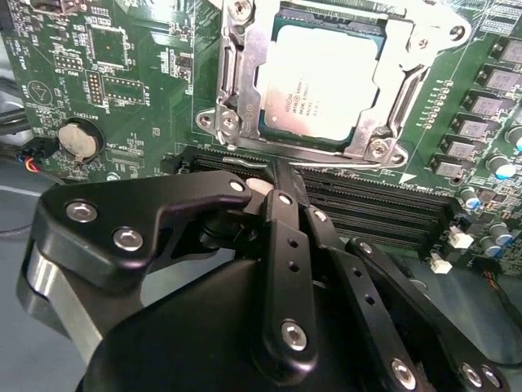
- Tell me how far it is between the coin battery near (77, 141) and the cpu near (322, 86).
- As the crow flies, the coin battery to the cpu is 5.0 in.
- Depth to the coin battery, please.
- The scene depth at the coin battery is 6.6 in.
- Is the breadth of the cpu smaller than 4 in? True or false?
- True
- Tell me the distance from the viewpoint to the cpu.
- Judging by eye, the cpu is 5.2 in from the camera.
